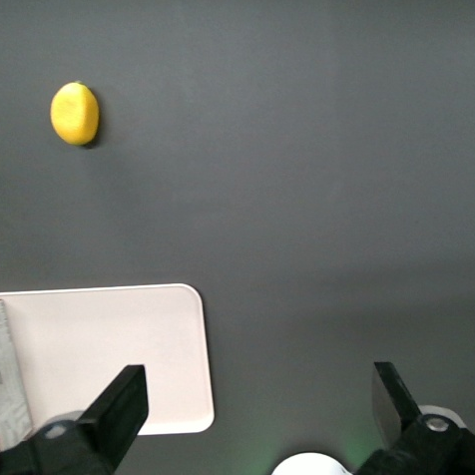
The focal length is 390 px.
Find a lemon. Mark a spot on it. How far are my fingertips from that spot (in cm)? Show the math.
Where the fingertips would meet: pixel (256, 364), depth ≈ 16.3 cm
Lemon: pixel (75, 105), depth ≈ 50.9 cm
Forward = object depth − fingertip depth = 50.9 − 16.3 = 34.6 cm
Right of the fingertips ≈ -26.6 cm
Down from the fingertips ≈ -23.2 cm
Distance = √(forward² + right² + down²) = √(34.6² + (-26.6)² + (-23.2)²) = 49.4 cm
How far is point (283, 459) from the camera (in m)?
0.66
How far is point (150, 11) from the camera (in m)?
0.51
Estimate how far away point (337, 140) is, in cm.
54.1
